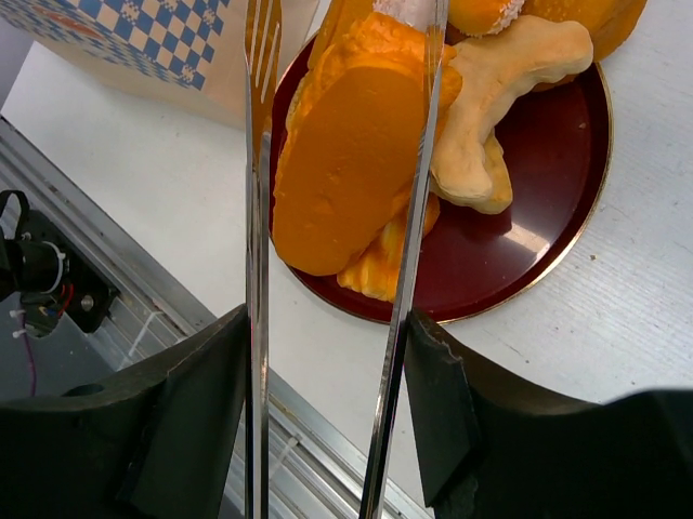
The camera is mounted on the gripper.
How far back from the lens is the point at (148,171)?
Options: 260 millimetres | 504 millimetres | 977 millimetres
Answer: 504 millimetres
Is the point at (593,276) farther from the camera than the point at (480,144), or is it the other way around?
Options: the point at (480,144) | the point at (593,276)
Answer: the point at (593,276)
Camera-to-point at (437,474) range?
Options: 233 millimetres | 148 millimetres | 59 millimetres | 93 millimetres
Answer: 93 millimetres
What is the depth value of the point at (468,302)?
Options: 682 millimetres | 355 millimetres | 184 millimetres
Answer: 355 millimetres
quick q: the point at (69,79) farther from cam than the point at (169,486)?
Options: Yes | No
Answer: Yes
